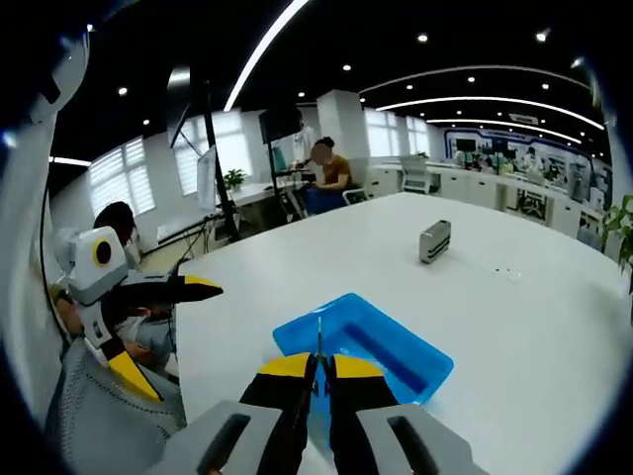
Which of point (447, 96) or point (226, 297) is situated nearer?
point (226, 297)

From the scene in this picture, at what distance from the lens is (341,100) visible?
3.096m

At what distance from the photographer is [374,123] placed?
444.3 cm

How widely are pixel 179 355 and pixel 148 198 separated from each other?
439.0cm

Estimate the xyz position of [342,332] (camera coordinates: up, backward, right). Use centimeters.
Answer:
(-11.3, -27.4, 3.2)

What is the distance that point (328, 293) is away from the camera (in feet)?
1.212

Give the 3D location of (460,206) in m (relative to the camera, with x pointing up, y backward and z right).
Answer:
(0.204, -0.759, 0.627)

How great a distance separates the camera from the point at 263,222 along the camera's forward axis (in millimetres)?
2660

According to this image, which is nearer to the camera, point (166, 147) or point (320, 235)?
point (320, 235)

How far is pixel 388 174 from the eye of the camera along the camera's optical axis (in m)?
2.905

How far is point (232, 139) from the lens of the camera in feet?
11.543

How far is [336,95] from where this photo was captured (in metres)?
3.015

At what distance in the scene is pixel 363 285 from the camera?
377 millimetres

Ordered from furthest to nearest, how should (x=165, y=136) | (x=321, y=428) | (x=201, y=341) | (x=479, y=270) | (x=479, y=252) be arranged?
(x=165, y=136) → (x=479, y=252) → (x=479, y=270) → (x=201, y=341) → (x=321, y=428)

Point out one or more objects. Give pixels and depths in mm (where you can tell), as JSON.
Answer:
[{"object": "container", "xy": [406, 346], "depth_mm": 199}, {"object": "tweezers", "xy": [318, 341]}]

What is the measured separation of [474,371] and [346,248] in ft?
1.328

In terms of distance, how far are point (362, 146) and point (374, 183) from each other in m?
1.041

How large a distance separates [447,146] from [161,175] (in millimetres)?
7780
